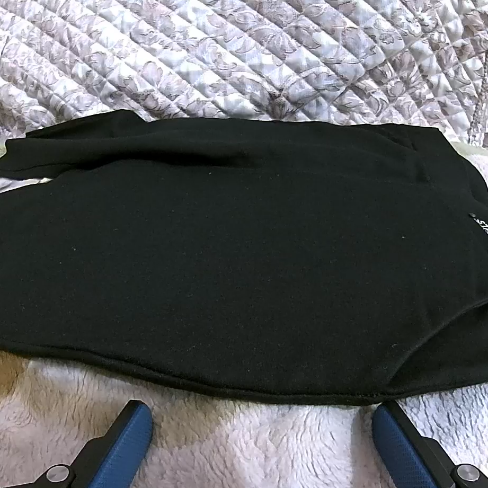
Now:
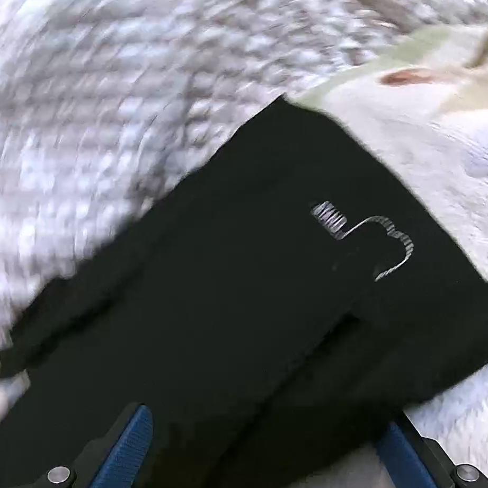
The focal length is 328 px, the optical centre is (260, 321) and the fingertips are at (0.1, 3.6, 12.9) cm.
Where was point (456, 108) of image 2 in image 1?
out of view
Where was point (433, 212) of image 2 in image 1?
out of view
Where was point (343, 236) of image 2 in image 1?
out of view
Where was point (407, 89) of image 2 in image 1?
out of view
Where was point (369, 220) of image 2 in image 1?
out of view
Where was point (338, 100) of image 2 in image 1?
[484, 166]
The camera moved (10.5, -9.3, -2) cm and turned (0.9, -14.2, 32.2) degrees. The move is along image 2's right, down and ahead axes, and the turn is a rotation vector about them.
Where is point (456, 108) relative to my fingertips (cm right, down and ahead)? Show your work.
Match in image 1: out of view, so can't triangulate
Estimated depth ≈ 16.0 cm
Right of the camera ≈ 13.6 cm
Down from the camera ≈ -14.7 cm
Offset = (right, down, depth) - fingertips = (13.6, -14.7, 16.0) - (0.1, 3.6, 12.9) = (13.5, -18.3, 3.1) cm
Would closing now pinch that exact spot? no
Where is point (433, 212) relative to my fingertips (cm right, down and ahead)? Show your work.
Match in image 1: out of view, so can't triangulate
Estimated depth ≈ 14.6 cm
Right of the camera ≈ 9.0 cm
Down from the camera ≈ -5.6 cm
Offset = (right, down, depth) - fingertips = (9.0, -5.6, 14.6) - (0.1, 3.6, 12.9) = (8.9, -9.2, 1.7) cm
Would closing now pinch that exact spot? no
